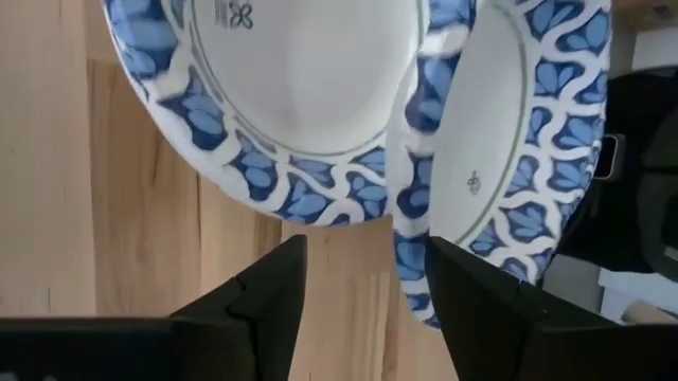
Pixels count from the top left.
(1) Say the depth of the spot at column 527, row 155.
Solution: 8.0 inches
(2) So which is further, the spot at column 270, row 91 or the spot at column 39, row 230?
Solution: the spot at column 270, row 91
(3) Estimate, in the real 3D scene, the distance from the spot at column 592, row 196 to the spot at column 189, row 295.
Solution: 14.8 inches
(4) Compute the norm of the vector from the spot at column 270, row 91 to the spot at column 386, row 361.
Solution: 8.4 inches
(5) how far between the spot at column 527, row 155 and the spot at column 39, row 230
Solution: 9.6 inches
